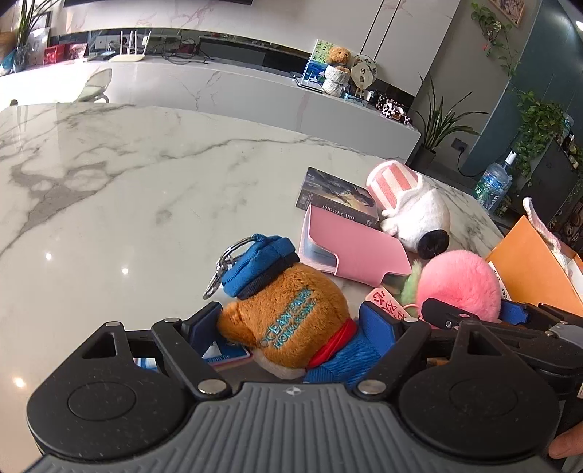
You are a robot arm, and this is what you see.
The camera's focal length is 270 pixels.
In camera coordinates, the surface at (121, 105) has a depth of 35.9cm.
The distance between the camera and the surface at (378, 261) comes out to 22.9cm.
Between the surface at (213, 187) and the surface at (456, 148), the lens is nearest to the surface at (213, 187).
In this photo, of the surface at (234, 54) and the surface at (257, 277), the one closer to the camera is the surface at (257, 277).
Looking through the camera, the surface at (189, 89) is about 117.2cm away.
